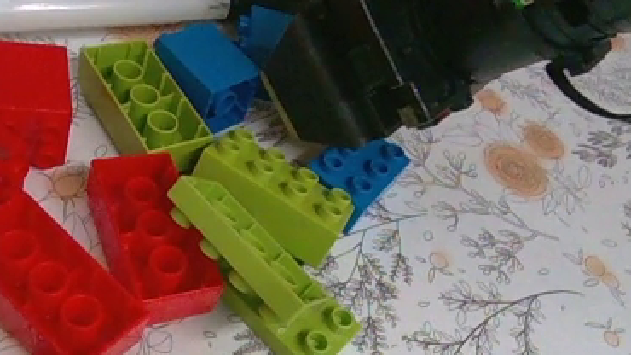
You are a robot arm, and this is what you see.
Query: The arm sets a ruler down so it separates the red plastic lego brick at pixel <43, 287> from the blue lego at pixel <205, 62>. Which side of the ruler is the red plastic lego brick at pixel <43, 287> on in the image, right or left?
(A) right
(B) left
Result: B
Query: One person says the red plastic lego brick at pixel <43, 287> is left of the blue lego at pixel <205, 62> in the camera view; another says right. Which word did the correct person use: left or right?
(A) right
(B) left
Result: B
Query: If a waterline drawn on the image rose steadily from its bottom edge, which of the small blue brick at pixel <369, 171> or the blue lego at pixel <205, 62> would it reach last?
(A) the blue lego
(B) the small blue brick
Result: A
